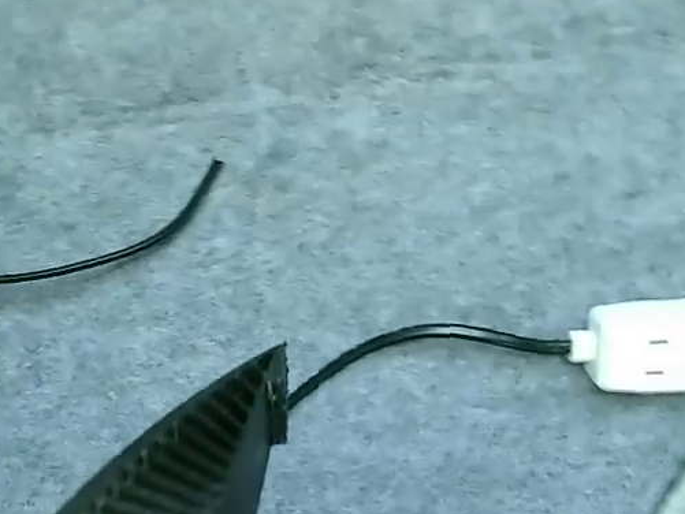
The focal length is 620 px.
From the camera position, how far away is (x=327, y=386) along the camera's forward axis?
24.8 centimetres

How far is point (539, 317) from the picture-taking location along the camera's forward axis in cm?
23.2

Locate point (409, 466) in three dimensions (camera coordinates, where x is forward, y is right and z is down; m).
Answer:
(0.252, 0.028, 0.086)

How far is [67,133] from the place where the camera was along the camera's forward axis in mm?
231

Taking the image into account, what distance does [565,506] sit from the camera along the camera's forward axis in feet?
0.81

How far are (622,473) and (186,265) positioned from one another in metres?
0.19

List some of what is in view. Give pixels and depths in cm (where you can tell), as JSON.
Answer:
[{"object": "black cord", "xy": [398, 336]}, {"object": "side outlet", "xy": [659, 346], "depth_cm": 22.5}]

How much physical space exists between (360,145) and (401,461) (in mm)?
129

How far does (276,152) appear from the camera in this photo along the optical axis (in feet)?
0.75

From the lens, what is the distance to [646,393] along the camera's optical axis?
23.3 centimetres

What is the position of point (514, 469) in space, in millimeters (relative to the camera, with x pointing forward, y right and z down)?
(247, 69, 85)

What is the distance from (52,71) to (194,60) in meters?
0.05

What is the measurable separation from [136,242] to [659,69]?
7.68 inches

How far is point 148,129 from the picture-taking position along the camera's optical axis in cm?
22.9

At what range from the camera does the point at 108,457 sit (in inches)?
10.44

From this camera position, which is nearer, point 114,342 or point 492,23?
point 492,23
